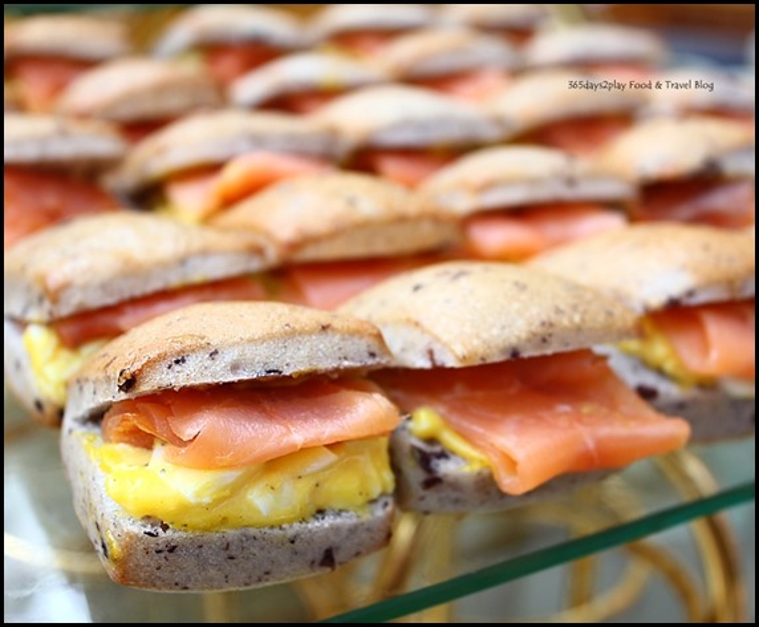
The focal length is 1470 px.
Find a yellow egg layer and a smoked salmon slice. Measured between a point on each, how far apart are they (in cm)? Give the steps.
Yellow egg layer: at (244, 485), depth ≈ 25.0 cm
Smoked salmon slice: at (542, 415), depth ≈ 27.9 cm
Gap across the image ≈ 5.5 cm
Depth gap = 27.9 - 25.0 = 2.9 cm
Total distance = sqrt(gap across the image^2 + depth gap^2) = sqrt(5.5^2 + 2.9^2) = 6.2 cm
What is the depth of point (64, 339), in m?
0.29
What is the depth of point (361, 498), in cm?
26.0
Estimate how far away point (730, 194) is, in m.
0.39
